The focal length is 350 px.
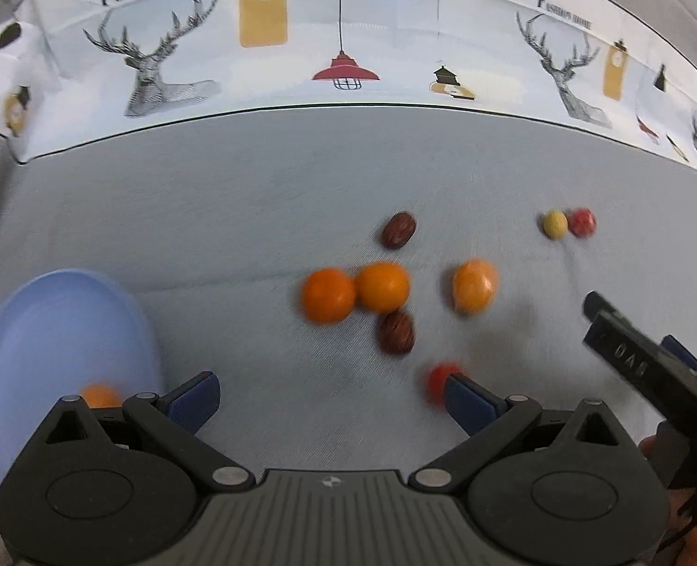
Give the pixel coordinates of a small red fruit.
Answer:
[437, 379]

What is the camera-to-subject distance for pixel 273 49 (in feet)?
1.15

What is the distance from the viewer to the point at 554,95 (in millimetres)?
405

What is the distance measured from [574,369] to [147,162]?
0.43 metres

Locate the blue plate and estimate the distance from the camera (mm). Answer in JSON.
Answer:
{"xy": [43, 335], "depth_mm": 188}

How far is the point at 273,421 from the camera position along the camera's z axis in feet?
0.65

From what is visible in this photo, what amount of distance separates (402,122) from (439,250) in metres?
0.16

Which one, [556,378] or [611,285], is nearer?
[556,378]

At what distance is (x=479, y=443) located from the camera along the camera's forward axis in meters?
0.07

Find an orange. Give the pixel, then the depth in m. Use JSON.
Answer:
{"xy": [99, 396], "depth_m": 0.160}

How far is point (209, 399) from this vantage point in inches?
4.75

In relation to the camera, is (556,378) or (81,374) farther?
(556,378)

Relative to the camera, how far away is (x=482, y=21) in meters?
0.36

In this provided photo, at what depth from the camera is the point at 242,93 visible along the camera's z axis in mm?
338

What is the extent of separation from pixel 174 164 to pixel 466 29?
0.42 meters

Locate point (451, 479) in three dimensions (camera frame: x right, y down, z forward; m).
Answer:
(0.021, 0.039, 0.058)

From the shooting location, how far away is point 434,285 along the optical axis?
253 millimetres

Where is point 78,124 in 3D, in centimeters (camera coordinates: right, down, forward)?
(-34.0, -20.6, 30.2)

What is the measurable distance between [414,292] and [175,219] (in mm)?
200
